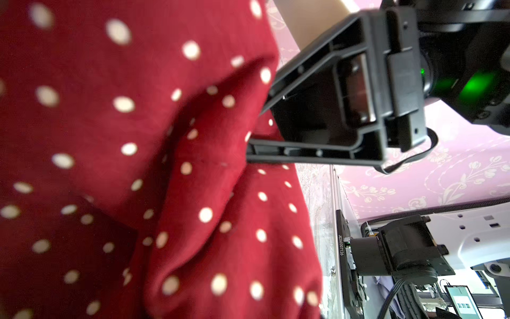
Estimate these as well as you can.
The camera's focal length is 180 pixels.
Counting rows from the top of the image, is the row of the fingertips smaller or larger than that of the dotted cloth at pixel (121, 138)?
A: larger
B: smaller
A
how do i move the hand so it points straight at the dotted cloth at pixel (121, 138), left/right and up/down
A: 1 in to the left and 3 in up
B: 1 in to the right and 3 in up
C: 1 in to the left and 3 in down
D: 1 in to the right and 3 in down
A
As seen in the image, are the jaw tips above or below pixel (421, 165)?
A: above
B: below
B
